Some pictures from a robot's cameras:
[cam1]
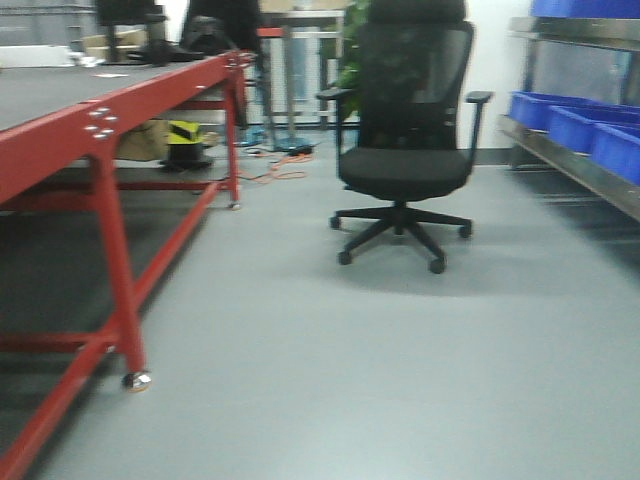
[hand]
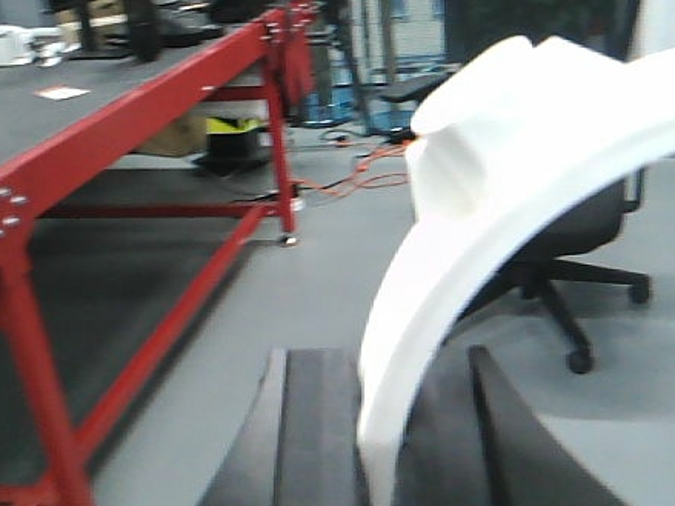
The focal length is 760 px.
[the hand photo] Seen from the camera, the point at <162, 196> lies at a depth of 3.1 m.
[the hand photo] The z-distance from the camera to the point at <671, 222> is 2.4 m.
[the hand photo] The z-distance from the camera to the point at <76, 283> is 2.6 m.
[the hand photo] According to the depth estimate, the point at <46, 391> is 1.3 m from the camera.
